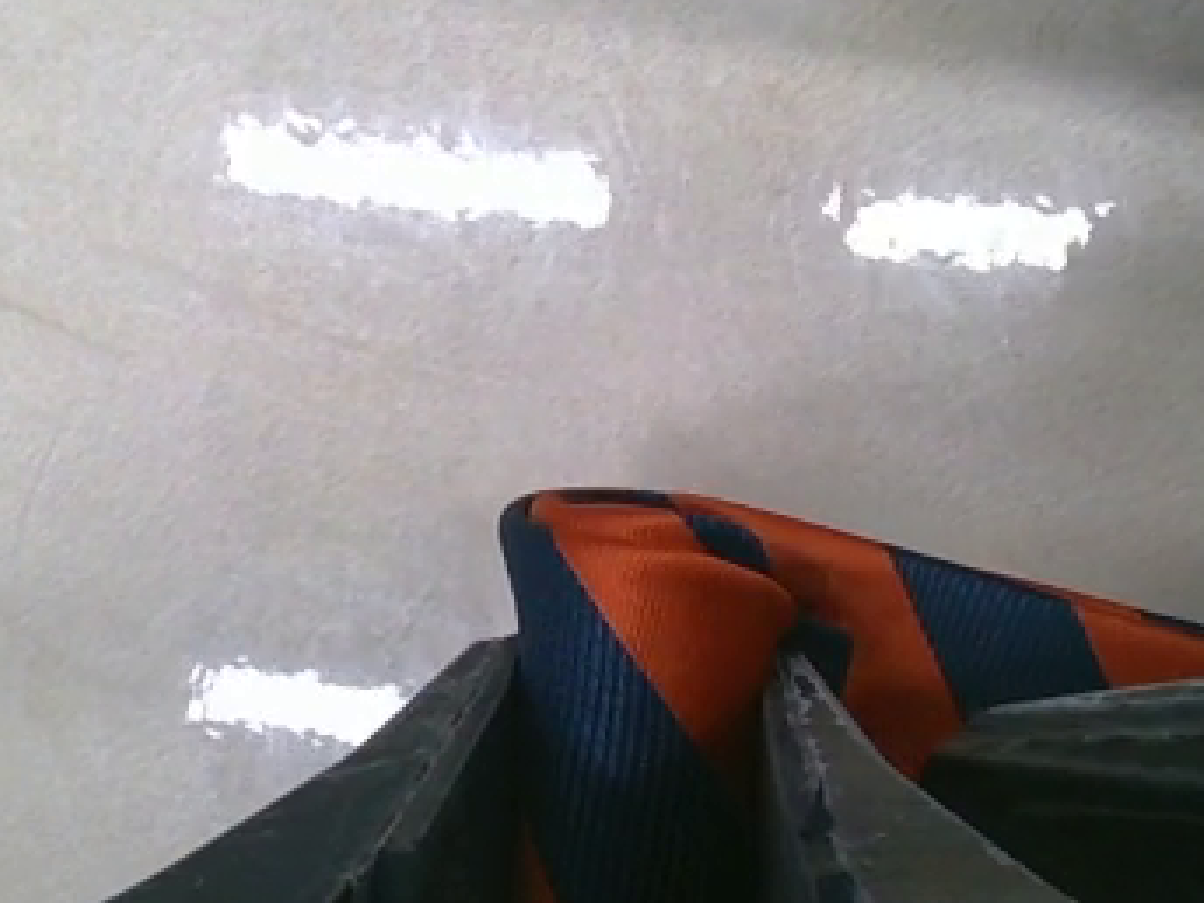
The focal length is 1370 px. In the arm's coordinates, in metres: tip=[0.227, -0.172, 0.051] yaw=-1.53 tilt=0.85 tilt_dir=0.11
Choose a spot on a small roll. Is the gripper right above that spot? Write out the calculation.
Small roll: at (659, 670)
Going straight down, the gripper lands at: (640, 695)
Offset right in the picture: about 0.005 m
Offset up in the picture: about 0.007 m
Picture right, in the arm's axes = (cos(yaw), sin(yaw)) = (cos(-1.53), sin(-1.53)) = (0.041, -0.999)
Picture up, in the arm's axes = (-sin(yaw), cos(yaw)) = (0.999, 0.041)
Move = offset right * picture right + offset up * picture up = 0.005 * (0.041, -0.999) + 0.007 * (0.999, 0.041) = (0.007, -0.005) m
Target = tip + move = (0.227, -0.172) + (0.007, -0.005) = (0.234, -0.177) m
Length of the move = sqrt(0.007^2 + (-0.005)^2) = 0.009 m
Lined up (within 0.02 m)? 0.009 < 0.02, so yes
